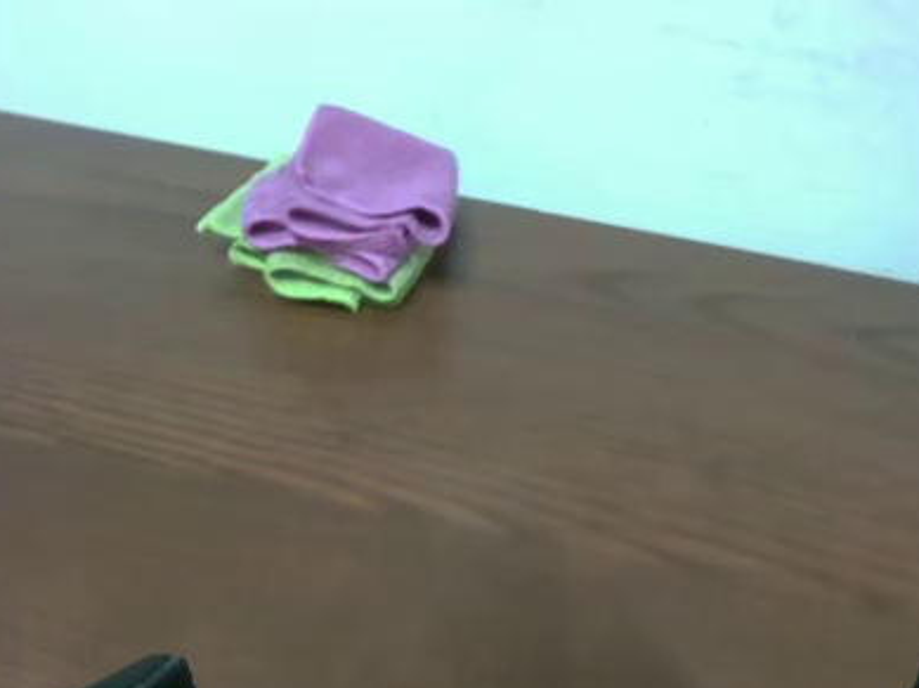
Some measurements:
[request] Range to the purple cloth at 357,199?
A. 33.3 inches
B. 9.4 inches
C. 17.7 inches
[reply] C. 17.7 inches
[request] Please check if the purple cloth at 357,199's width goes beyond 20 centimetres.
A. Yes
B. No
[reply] B. No
